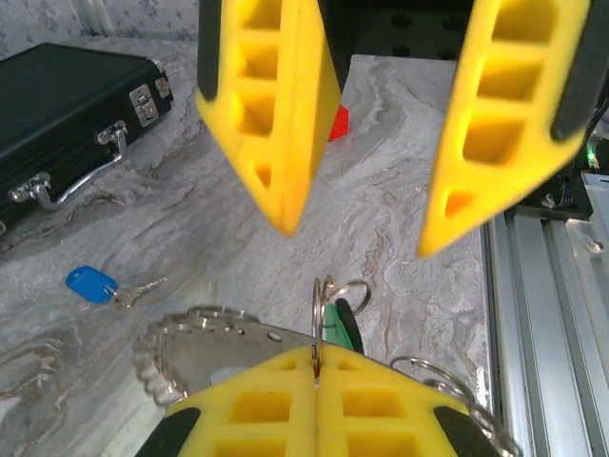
Which one is more in the foreground, the spot at pixel (472,381) or the spot at pixel (216,151)?
Answer: spot at pixel (472,381)
distance camera the spot at pixel (147,27)
[inches]
Answer: 29.2
How far is the spot at pixel (38,325) from where the picture was taken, in inches?
Answer: 10.6
